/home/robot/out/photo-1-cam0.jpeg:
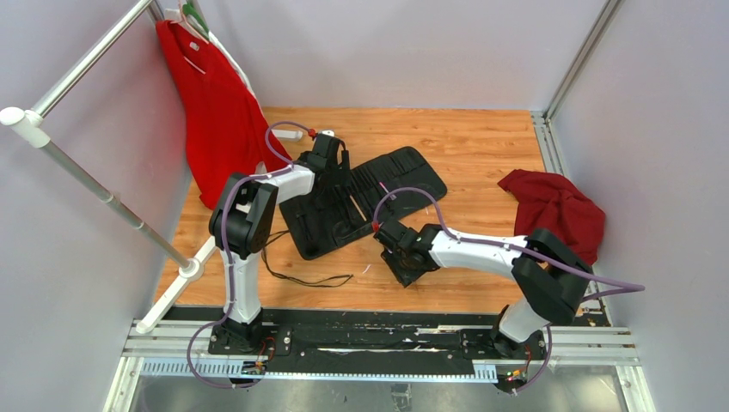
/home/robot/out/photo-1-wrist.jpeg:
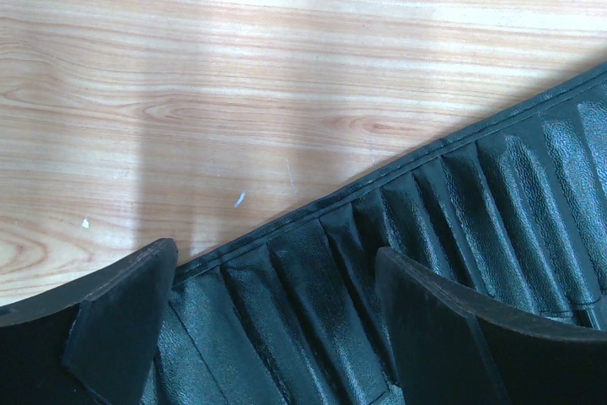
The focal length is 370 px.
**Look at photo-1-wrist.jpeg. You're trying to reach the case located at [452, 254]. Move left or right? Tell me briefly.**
Pretty sure it's right.

